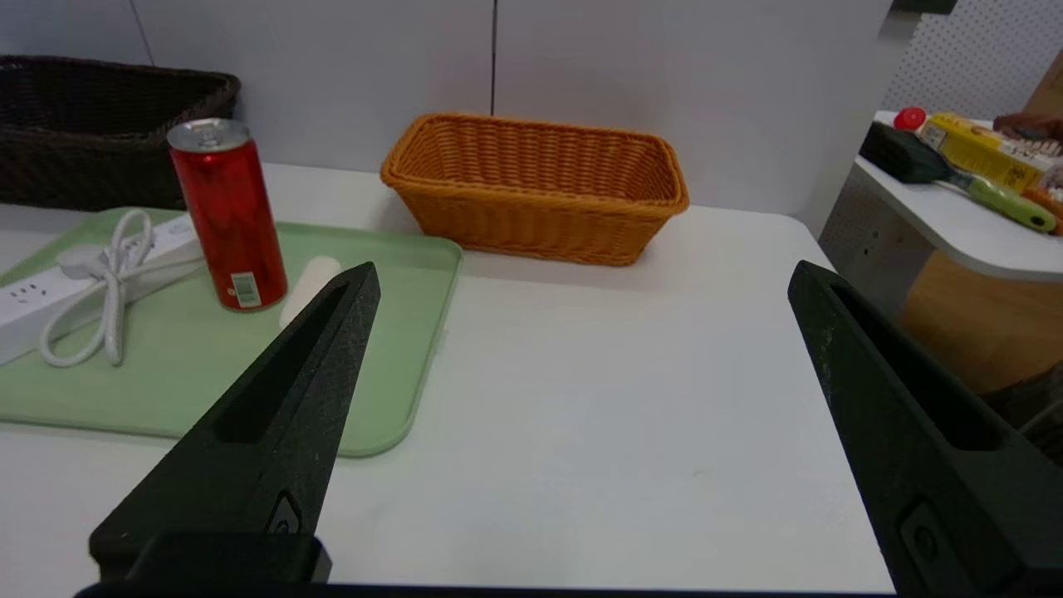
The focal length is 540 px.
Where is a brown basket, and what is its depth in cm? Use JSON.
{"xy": [492, 171], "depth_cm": 65.5}
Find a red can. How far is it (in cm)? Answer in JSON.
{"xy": [212, 144], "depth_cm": 37.1}
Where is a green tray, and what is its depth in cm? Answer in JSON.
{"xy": [193, 343], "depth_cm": 42.5}
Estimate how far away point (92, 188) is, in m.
0.54
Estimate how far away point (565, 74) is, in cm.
60.7
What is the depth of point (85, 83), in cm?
63.8
